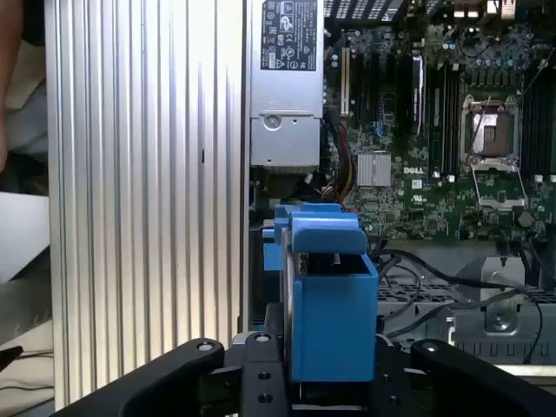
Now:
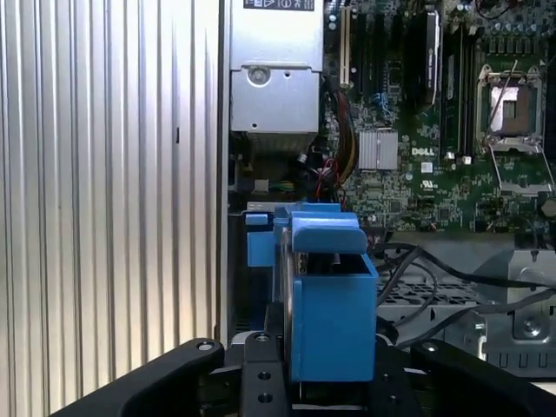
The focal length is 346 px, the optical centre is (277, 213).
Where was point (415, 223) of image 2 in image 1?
[407, 232]
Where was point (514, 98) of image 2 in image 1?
[494, 124]
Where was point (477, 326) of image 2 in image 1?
[448, 319]
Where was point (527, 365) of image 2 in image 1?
[497, 353]
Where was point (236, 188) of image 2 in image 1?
[255, 208]
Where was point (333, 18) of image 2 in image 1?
[335, 57]
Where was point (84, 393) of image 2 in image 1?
[125, 374]
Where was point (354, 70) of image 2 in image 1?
[353, 102]
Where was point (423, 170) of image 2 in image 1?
[413, 186]
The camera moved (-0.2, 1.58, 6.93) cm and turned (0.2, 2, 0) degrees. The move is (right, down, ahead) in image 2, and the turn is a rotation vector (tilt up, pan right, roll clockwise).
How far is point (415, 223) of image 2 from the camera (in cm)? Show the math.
In image 1: (407, 232)
Lens distortion: small
Without the rotation = (407, 232) rotated by (-0.2, -2, 0) degrees = (393, 233)
Disparity in x = 393 - 415 = -22 px
Pixels from centre = 393 - 277 = 116 px
Depth = (focal length * move right - pixels from centre * move ahead) / disparity = (346 * (-0.2) - 116 * 6.93) / (-22) = (-69.2 - 803.88) / (-22) = -873.08 / (-22) = 39.7 cm
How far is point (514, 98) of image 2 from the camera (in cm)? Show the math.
In image 1: (494, 124)
Lens distortion: small
Without the rotation = (494, 124) rotated by (-0.2, -2, 0) degrees = (477, 127)
Disparity in x = 477 - 514 = -37 px
Pixels from centre = 477 - 277 = 200 px
Depth = (focal length * move right - pixels from centre * move ahead) / disparity = (346 * (-0.2) - 200 * 6.93) / (-37) = (-69.2 - 1386) / (-37) = -1455.2 / (-37) = 39.3 cm
